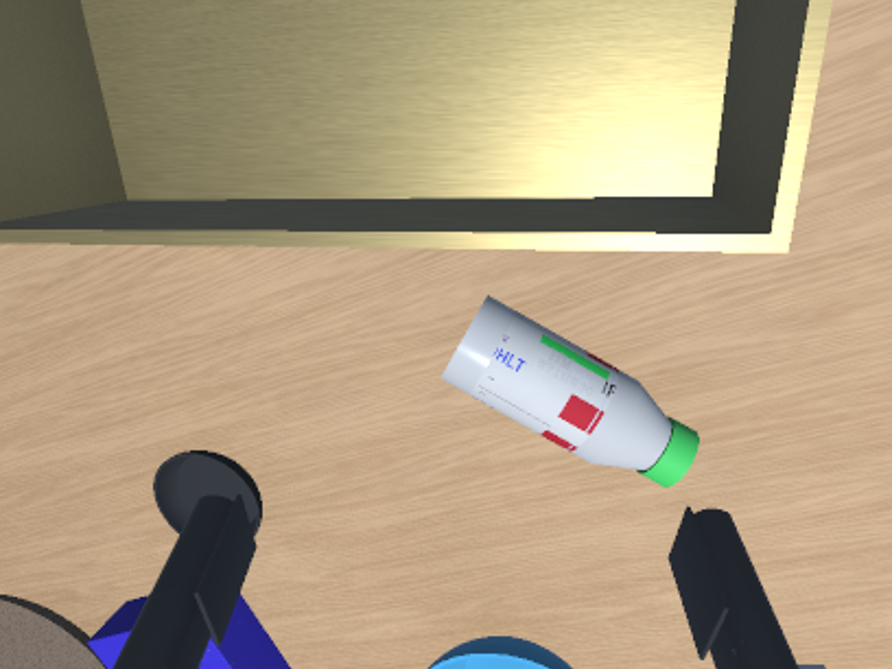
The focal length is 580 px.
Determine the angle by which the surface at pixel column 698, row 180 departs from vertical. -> Around 90°.
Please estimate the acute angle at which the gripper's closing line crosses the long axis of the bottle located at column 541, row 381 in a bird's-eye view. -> Around 26°.
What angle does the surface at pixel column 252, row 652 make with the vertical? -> Around 0°.
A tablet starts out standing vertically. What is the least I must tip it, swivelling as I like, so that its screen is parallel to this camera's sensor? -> Around 66°.
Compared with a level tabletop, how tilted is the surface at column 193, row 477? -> Around 0°.
